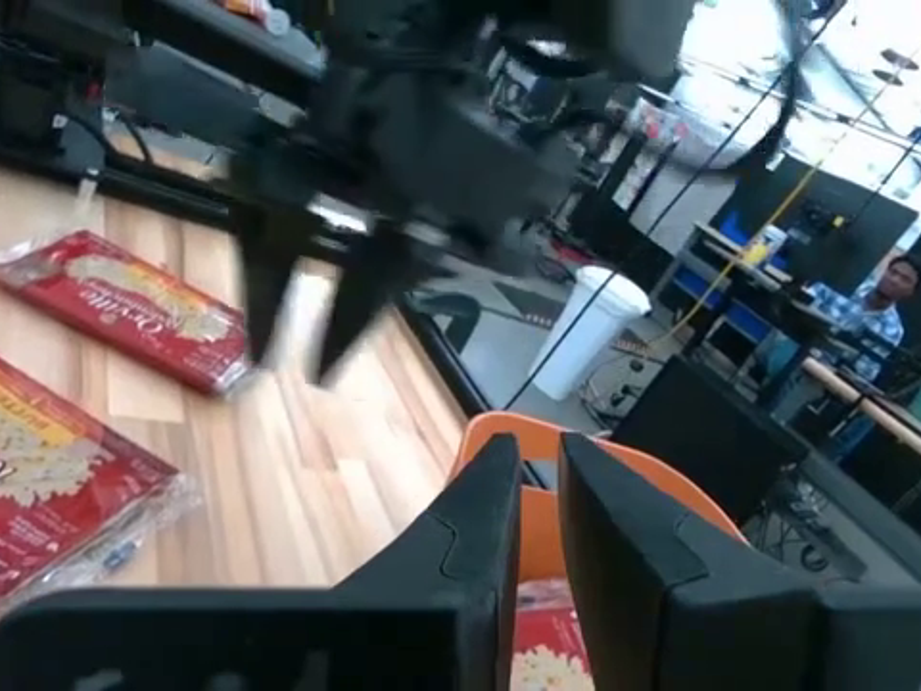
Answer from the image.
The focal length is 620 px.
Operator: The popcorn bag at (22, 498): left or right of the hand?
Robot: Left
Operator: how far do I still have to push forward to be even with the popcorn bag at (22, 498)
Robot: ~141 mm
